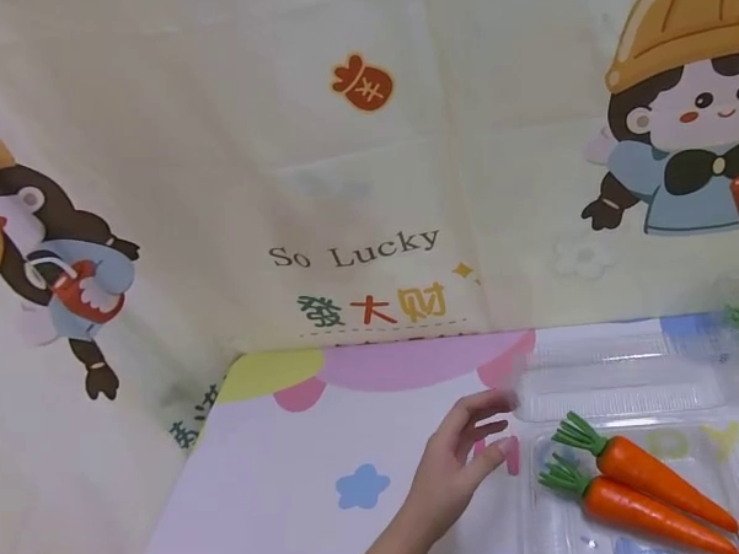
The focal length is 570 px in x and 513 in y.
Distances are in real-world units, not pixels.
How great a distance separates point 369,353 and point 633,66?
1.755 ft

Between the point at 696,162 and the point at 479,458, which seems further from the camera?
the point at 696,162

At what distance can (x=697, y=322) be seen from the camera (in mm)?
676

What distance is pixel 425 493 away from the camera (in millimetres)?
492

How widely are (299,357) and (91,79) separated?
44.3 centimetres

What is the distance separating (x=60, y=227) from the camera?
0.727 m

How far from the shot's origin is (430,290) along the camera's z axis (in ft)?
2.466

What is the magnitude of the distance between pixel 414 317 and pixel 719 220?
1.360 ft

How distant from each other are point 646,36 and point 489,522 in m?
0.558

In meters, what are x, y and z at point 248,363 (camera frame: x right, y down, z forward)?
(-0.166, 0.138, 0.885)

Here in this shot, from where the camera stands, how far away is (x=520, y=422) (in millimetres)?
589

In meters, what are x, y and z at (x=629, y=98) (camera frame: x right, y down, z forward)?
(0.260, -0.205, 0.539)

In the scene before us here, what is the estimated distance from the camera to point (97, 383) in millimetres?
650

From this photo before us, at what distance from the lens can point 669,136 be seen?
21.73 inches

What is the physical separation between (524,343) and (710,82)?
16.30 inches

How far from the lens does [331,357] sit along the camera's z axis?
84.2 centimetres

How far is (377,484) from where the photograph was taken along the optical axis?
2.164 ft

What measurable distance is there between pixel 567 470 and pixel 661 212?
34.6cm

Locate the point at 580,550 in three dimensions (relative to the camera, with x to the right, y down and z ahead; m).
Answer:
(0.203, 0.300, 0.522)

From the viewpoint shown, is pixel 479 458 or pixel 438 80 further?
pixel 438 80
